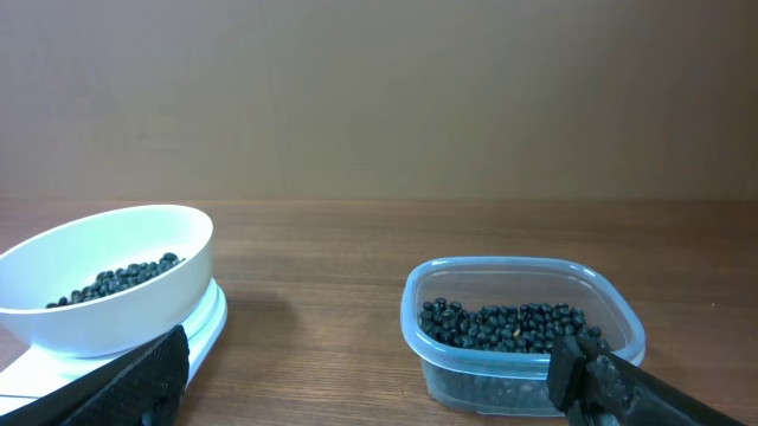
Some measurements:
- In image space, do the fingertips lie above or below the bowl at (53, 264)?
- The fingertips appear below the bowl at (53, 264) in the photo.
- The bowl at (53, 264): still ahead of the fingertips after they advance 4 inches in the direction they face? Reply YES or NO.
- YES
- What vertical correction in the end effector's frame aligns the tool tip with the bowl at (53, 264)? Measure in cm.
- The TCP, moving up or down in the gripper's frame to center on the bowl at (53, 264), needs to go 11.6 centimetres down.
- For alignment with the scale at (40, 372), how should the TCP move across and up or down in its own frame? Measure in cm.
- Shift 26.6 centimetres to the left and 17.0 centimetres down.
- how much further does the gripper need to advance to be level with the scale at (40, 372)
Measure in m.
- 0.148 metres from the fingertips.
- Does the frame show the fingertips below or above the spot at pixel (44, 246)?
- In the frame, the fingertips are below the spot at pixel (44, 246).
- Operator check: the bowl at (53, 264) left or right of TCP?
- I'd say left.
